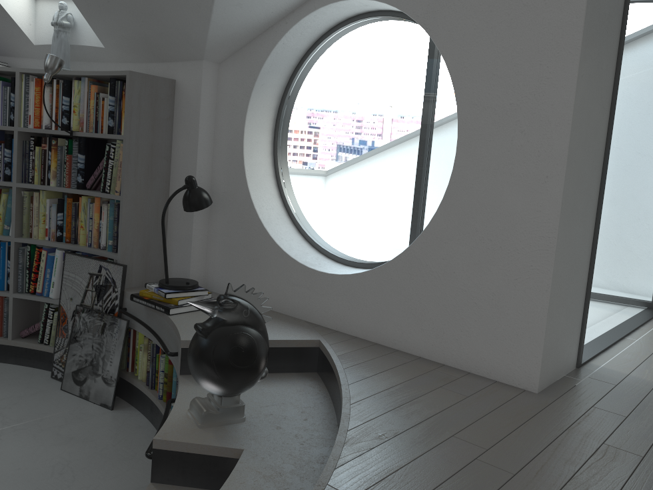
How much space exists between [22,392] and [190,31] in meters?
2.47

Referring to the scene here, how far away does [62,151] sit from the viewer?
400cm

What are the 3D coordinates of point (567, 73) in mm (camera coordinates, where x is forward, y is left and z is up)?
(2388, -984, 700)

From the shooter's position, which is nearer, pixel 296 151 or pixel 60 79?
pixel 60 79

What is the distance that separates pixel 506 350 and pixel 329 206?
69.4 feet

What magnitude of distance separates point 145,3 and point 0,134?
1664 millimetres

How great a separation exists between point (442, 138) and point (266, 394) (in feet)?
124

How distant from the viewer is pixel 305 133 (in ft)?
108

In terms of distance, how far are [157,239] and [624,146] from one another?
80.7ft

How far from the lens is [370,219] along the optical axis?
2338 centimetres

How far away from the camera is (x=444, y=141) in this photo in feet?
128

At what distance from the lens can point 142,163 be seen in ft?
12.3

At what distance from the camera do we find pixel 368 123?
3318 cm

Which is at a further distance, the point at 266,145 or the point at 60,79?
the point at 60,79

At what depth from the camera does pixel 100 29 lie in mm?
3820

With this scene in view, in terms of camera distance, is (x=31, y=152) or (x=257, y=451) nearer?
(x=257, y=451)

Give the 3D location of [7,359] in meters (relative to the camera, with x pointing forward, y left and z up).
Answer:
(4.21, 2.25, -0.81)

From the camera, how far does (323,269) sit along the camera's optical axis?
335 cm

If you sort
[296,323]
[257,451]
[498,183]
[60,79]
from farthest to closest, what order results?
[60,79], [296,323], [498,183], [257,451]

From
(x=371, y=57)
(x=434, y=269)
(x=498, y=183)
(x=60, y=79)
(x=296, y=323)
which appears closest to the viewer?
(x=498, y=183)

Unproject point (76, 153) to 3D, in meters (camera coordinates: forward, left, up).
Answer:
(3.94, 1.67, 0.61)

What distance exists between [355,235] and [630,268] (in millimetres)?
11470

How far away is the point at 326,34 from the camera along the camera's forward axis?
3517 mm
